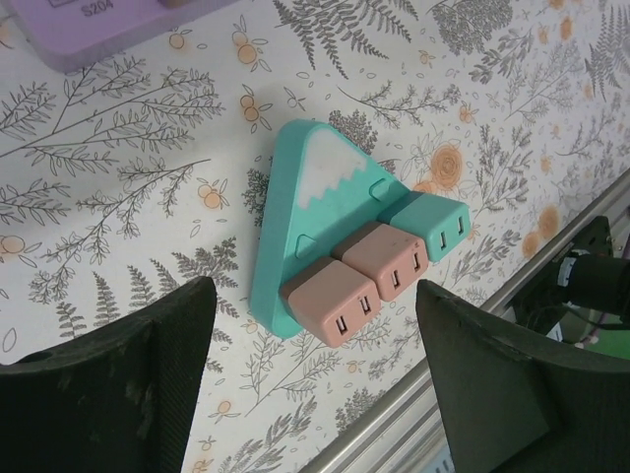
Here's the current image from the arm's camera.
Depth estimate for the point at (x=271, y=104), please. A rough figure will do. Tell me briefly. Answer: That's 26 cm.
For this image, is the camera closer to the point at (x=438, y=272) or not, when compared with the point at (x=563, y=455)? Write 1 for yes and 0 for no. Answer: 0
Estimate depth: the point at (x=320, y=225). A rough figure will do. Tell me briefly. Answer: About 24 cm from the camera.
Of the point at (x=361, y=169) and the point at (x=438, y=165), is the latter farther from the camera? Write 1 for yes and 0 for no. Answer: 1
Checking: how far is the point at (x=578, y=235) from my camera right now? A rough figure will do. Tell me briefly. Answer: Roughly 47 cm.
